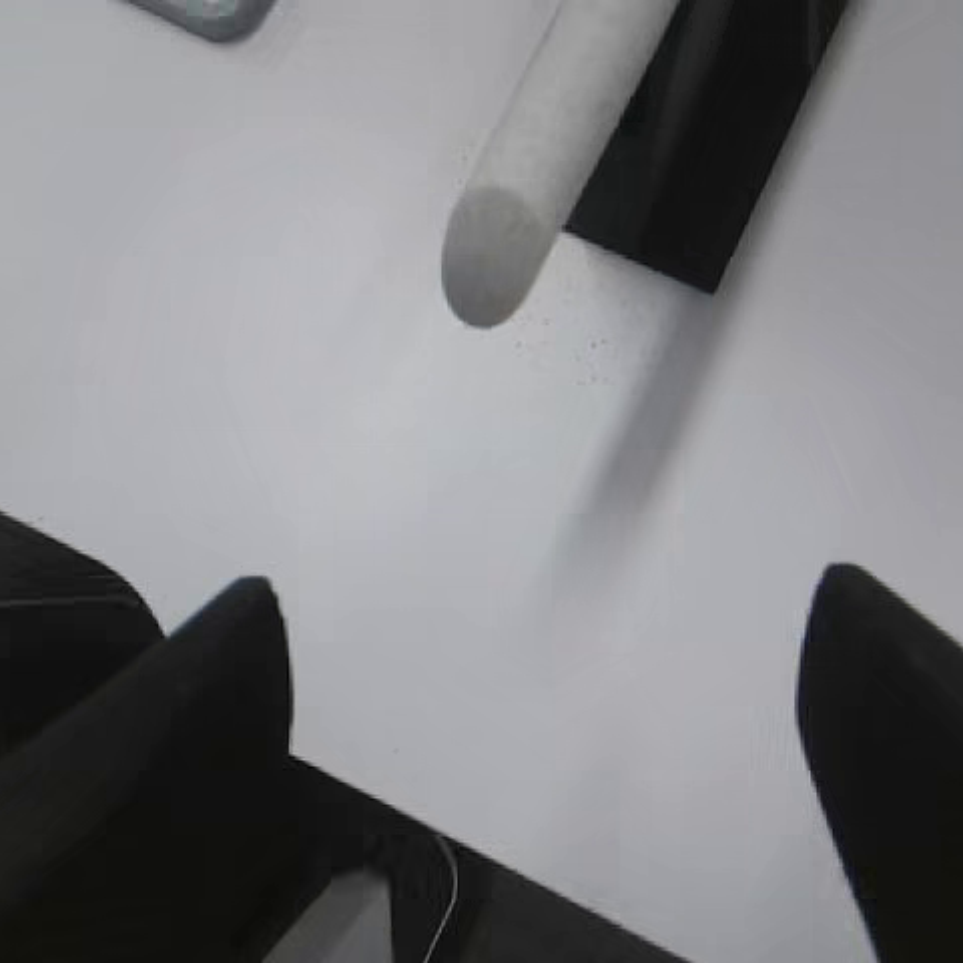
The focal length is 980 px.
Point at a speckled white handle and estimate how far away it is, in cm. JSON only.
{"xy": [540, 159], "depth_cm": 17.3}
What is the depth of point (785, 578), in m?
0.310
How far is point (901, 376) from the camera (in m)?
0.323
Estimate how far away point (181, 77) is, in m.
0.340
